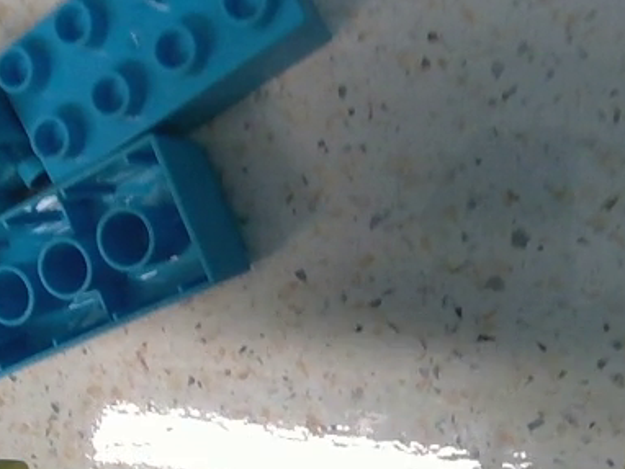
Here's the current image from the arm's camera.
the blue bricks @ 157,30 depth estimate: 125 mm
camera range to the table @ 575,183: 125 mm
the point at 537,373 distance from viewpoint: 130 mm
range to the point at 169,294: 128 mm
